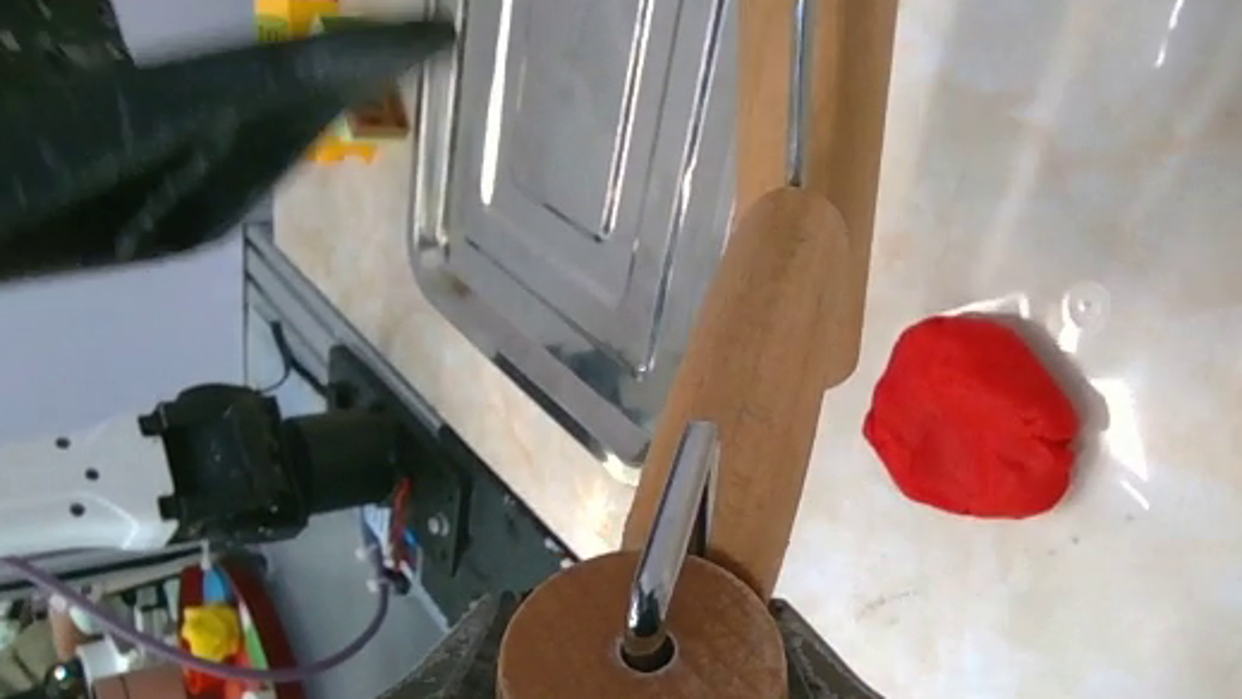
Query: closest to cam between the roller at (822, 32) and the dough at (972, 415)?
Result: The roller.
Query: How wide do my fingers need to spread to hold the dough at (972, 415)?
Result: 6.4 centimetres.
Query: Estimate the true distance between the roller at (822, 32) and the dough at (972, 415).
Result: 13.9 centimetres.
